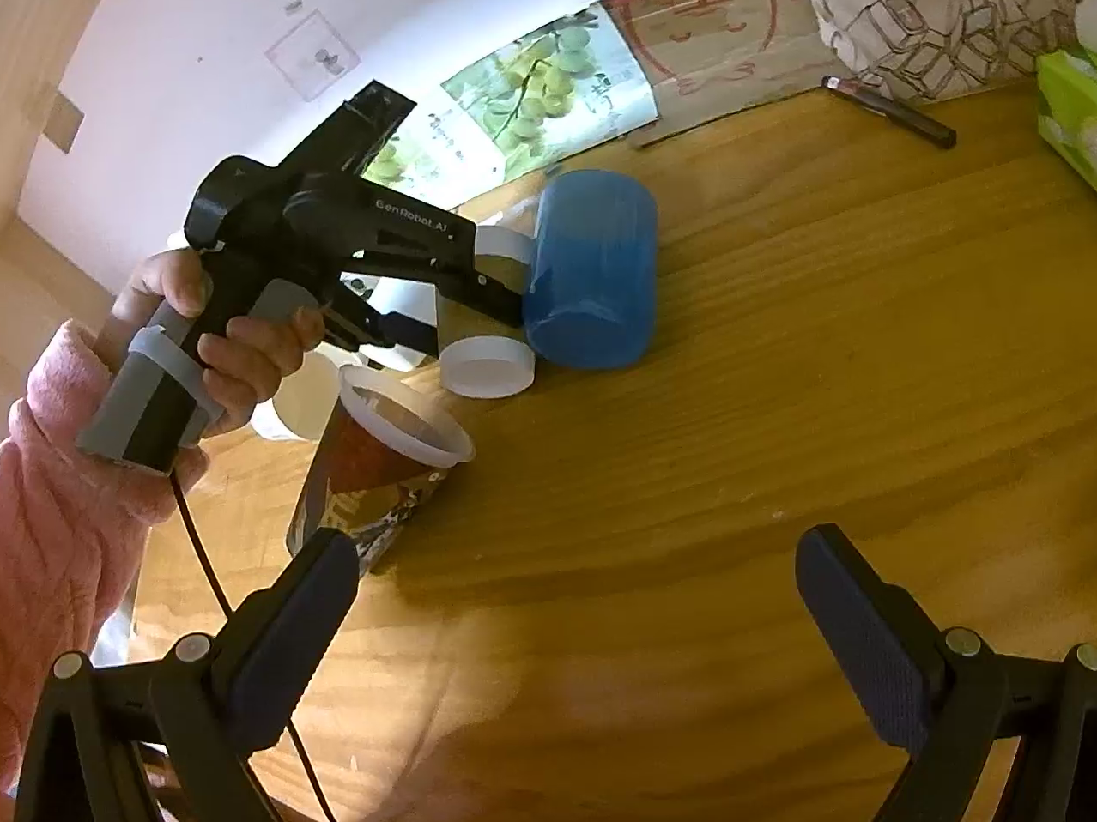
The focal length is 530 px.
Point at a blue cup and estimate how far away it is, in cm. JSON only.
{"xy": [592, 293], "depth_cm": 24.9}
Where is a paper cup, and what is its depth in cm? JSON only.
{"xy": [301, 408], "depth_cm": 36.4}
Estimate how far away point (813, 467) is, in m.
0.21
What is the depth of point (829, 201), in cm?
26.8
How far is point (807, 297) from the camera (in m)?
0.25
